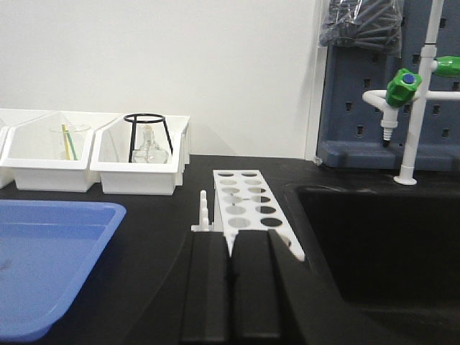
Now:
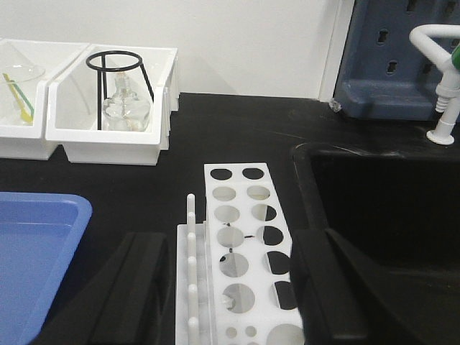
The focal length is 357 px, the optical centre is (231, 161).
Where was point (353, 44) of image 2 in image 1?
[326, 113]
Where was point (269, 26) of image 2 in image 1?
[260, 101]
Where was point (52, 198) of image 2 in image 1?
[95, 204]
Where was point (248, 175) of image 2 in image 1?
[245, 175]
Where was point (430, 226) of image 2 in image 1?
[410, 260]
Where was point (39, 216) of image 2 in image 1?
[83, 218]
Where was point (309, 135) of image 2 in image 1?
[297, 179]
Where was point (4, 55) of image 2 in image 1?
[56, 121]
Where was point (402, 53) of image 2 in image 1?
[366, 119]
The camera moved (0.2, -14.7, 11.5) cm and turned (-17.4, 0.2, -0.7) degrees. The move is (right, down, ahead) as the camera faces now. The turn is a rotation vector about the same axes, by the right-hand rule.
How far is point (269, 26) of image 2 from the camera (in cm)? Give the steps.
In image 1: (260, 101)
Lens distortion: small
With the camera's turn undone = (260, 101) rotated by (17.4, -0.2, 0.7) degrees = (263, -20)
Disparity in y = -20 − 26 = -46 px
Pixels from centre = -20 − 161 = -181 px
Depth = (focal length × move down − pixels from centre × move ahead) ÷ disparity = (357 × (-14.7) − (-181) × 11.5) ÷ (-46) = (-5247.9 − (-2081.5)) ÷ (-46) = -3166.4 ÷ (-46) = 68.8 cm
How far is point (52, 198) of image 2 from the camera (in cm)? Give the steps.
In image 1: (95, 204)
Lens distortion: small
With the camera's turn undone = (95, 204) rotated by (17.4, -0.2, 0.7) degrees = (92, 93)
Disparity in y = 93 − 198 = -105 px
Pixels from centre = 93 − 161 = -68 px
Depth = (focal length × move down − pixels from centre × move ahead) ÷ disparity = (357 × (-14.7) − (-68) × 11.5) ÷ (-105) = (-5247.9 − (-782)) ÷ (-105) = -4465.9 ÷ (-105) = 42.5 cm
